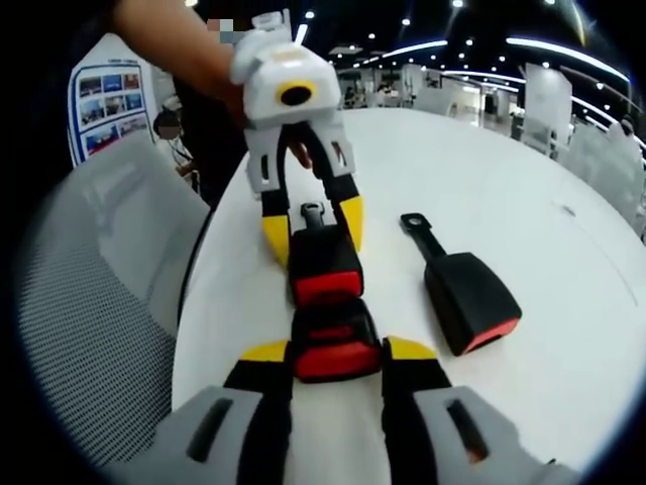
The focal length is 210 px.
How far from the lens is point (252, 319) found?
15.0cm

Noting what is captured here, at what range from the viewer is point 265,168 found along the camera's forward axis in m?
0.163

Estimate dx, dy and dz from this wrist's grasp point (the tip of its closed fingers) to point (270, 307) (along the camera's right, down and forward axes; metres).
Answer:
(-0.050, -0.015, 0.032)

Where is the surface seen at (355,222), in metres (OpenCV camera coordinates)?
(0.023, -0.022, 0.182)

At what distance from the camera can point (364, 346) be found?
3.97 inches

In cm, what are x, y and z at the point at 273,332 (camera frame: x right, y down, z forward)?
(-4.0, 6.1, 14.0)

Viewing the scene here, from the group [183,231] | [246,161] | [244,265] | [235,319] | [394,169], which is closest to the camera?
[235,319]

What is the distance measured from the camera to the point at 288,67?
97 millimetres

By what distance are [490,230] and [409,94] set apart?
18.633 feet

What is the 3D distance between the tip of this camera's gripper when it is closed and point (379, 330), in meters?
0.031

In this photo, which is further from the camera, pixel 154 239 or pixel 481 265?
pixel 154 239

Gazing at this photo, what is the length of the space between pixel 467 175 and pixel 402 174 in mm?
132

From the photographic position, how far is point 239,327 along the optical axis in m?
0.144

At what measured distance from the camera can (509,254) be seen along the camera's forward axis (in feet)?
0.543

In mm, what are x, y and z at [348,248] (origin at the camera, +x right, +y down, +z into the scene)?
(14, 0, 159)

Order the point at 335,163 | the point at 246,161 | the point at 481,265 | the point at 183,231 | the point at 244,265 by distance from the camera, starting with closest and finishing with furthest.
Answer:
the point at 481,265 → the point at 335,163 → the point at 244,265 → the point at 183,231 → the point at 246,161

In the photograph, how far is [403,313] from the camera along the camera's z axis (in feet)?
0.462

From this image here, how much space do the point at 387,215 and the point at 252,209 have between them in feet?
0.589

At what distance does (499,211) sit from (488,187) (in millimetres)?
82

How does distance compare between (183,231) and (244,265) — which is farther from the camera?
(183,231)

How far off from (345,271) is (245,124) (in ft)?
0.499

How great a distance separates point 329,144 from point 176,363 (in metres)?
0.224

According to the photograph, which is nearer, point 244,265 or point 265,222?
point 265,222

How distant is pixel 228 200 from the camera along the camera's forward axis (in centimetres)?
32.0

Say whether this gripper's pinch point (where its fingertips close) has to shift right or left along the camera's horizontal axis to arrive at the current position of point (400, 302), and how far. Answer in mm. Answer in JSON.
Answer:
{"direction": "right", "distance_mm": 48}

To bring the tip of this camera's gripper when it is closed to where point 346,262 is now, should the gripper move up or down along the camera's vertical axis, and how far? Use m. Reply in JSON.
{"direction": "up", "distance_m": 0.052}

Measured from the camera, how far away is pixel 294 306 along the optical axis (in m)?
0.157
